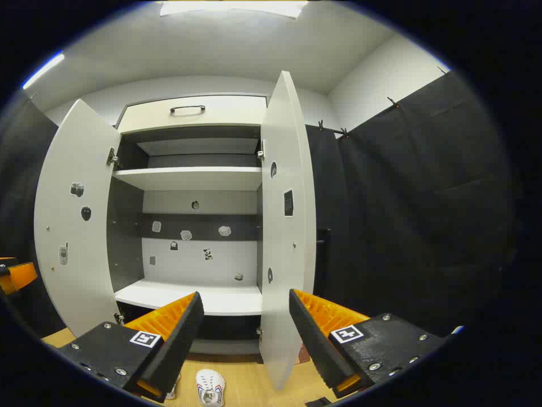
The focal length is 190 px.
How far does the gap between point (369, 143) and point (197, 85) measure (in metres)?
1.749

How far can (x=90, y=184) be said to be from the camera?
306 millimetres

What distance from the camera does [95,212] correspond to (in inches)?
13.03

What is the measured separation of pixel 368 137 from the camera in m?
1.042

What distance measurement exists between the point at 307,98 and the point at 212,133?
6.820ft

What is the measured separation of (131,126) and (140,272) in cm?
68.1

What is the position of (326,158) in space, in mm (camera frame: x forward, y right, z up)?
(1125, 372, 333)

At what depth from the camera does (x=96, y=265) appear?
0.973 feet

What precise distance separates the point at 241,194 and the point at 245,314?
52.3cm

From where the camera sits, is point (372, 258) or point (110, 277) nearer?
point (110, 277)

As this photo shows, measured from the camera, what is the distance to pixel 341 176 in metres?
1.118

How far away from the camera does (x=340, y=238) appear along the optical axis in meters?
1.004

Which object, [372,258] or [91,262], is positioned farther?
[372,258]

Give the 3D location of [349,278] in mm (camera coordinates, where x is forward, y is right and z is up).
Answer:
(894, 472, -481)

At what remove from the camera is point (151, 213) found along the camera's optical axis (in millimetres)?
632

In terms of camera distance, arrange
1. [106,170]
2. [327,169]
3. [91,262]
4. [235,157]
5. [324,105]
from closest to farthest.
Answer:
[91,262], [106,170], [235,157], [327,169], [324,105]

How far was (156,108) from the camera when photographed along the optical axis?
52.1 centimetres

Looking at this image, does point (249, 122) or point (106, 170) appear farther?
point (249, 122)

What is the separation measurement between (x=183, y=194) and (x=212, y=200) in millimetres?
128

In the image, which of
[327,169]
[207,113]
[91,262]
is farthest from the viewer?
[327,169]

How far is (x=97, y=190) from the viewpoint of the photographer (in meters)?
0.345

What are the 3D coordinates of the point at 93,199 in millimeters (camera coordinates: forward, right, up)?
(323, -496, 17)

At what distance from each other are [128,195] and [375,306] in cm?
131.4
